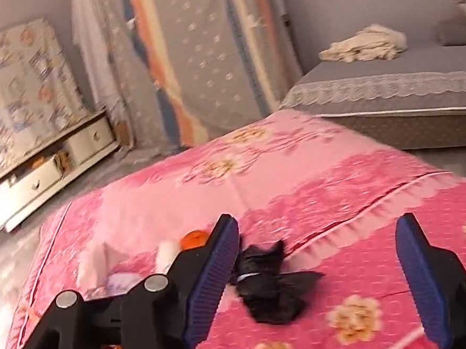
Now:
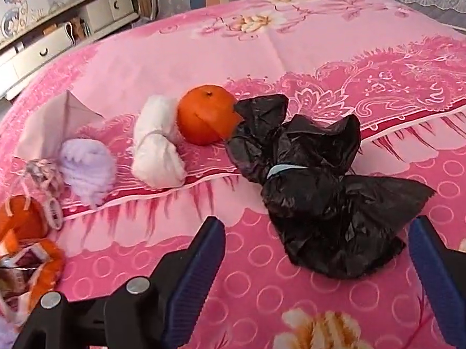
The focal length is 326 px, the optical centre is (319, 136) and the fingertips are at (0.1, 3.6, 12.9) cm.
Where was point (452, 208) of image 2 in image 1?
[342, 282]
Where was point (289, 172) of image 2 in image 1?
[248, 277]
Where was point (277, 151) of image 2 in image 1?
[241, 267]
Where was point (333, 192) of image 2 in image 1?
[271, 284]
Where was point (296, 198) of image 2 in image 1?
[252, 290]
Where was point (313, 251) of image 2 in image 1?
[263, 313]
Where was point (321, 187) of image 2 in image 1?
[264, 282]
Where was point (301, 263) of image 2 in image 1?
[260, 321]
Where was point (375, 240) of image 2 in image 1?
[292, 304]
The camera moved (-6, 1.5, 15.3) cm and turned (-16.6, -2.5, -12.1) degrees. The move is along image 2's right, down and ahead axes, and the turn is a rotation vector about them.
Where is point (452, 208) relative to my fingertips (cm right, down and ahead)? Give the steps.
Match in image 1: (342, 282)
Lens distortion: too large to triangulate
Estimated depth ~ 17.0 cm
Right of the camera ~ 7.5 cm
Down from the camera ~ 4.1 cm
Offset = (right, down, depth) - fingertips = (7.5, 4.1, 17.0) - (0.1, 3.6, 12.9) = (7.4, 0.5, 4.1) cm
Is that point where the fingertips would close? no
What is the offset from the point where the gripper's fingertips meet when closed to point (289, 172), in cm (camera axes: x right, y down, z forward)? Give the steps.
Match in image 1: (248, 277)
Lens distortion: too large to triangulate
Estimated depth ~ 16.7 cm
Right of the camera = (x - centre x) * depth / focal length = (289 - 319) * 16.7 / 326 = -1.5 cm
Down from the camera = (y - centre y) * depth / focal length = (172 - 136) * 16.7 / 326 = 1.8 cm
Offset = (right, down, depth) - fingertips = (-1.5, 1.8, 16.7) - (0.1, 3.6, 12.9) = (-1.6, -1.8, 3.8) cm
Is that point where the fingertips would close? no
